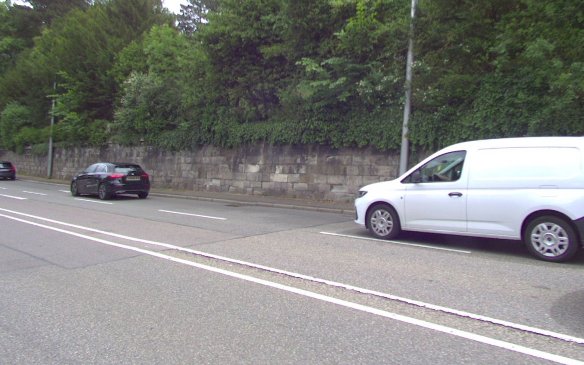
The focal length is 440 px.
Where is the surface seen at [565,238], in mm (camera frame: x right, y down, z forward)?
(3797, 743, 6167)

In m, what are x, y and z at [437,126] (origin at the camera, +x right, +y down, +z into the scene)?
(3.85, -1.44, 11.60)

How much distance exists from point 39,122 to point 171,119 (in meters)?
17.7

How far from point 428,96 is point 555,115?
335 centimetres

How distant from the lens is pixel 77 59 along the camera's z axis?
2607cm

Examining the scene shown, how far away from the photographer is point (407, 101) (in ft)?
40.3

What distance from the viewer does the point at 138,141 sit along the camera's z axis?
22851 mm

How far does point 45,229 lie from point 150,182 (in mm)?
5450

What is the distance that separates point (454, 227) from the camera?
724 centimetres

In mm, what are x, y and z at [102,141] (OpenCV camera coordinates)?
(-10996, -2313, 25464)

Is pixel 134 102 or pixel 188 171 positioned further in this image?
pixel 134 102

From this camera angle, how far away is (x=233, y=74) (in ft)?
55.6

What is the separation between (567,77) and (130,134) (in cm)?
2007

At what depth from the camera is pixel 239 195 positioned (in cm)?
1747

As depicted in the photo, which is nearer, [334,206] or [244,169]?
[334,206]

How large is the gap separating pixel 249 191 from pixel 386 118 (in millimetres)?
6599

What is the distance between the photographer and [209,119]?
18.4 meters

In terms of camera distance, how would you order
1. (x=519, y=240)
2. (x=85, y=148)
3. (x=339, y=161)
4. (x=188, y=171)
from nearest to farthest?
(x=519, y=240) → (x=339, y=161) → (x=188, y=171) → (x=85, y=148)

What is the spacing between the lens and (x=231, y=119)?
17687 millimetres

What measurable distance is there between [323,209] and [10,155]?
40.3 m

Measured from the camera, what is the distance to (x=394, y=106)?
41.8 feet

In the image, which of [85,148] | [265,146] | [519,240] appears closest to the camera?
[519,240]

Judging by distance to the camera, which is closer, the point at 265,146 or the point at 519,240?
the point at 519,240
